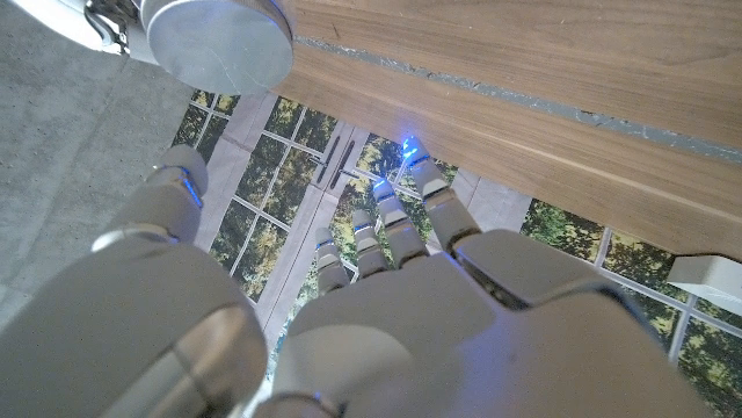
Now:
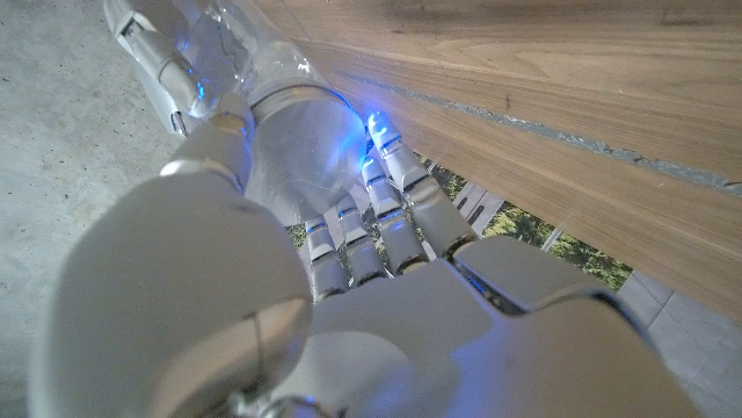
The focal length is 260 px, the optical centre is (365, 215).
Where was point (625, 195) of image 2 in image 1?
[434, 107]
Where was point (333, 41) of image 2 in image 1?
out of view
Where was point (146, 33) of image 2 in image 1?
out of view
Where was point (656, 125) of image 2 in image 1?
[429, 43]
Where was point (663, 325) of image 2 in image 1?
[476, 202]
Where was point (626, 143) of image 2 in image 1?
[419, 61]
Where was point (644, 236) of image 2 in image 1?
[454, 138]
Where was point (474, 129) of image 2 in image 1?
[322, 63]
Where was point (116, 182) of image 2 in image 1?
out of view
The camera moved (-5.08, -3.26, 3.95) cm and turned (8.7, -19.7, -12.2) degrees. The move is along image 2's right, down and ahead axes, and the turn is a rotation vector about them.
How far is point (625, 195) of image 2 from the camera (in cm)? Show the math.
In image 1: (434, 107)
Lens distortion: small, but non-square pixels can throw off triangulation
Depth ≈ 30.4 cm
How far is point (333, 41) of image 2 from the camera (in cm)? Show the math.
In image 1: out of view, so can't triangulate
Depth ≈ 56.6 cm
